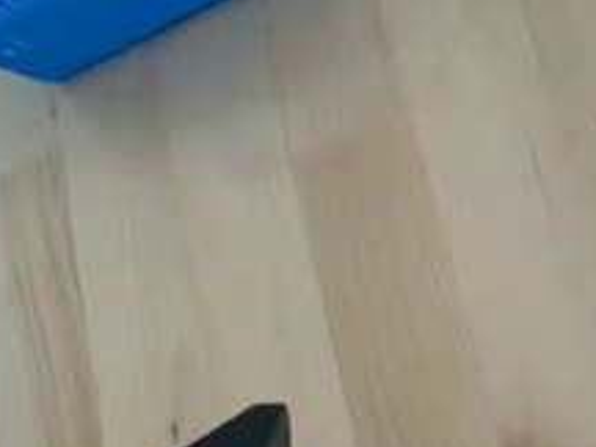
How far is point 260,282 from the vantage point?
1.045ft

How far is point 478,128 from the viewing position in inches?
11.96

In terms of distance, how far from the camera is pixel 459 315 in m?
0.285

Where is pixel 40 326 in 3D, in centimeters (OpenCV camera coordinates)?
(-9.6, 4.0, 35.2)

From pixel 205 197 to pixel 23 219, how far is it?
3.20 inches

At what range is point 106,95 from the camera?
1.229ft

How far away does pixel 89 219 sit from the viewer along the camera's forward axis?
358mm

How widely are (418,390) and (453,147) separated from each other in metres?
0.084

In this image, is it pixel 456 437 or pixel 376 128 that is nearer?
pixel 456 437

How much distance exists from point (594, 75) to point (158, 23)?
169 millimetres

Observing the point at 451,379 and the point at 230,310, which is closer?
the point at 451,379

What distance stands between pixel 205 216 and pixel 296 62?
6.6cm

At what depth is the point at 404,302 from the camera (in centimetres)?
29.4

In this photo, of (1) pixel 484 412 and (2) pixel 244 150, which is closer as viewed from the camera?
(1) pixel 484 412

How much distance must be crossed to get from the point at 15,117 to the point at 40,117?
0.013m

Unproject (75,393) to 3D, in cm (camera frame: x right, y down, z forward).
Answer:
(-8.0, 6.3, 33.5)

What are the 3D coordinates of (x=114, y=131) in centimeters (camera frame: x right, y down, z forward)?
(-7.0, -3.5, 36.7)

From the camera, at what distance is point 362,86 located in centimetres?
32.7

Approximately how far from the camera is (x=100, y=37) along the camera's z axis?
0.362 m

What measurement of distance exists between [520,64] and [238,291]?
125 millimetres

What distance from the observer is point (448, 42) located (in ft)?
1.048
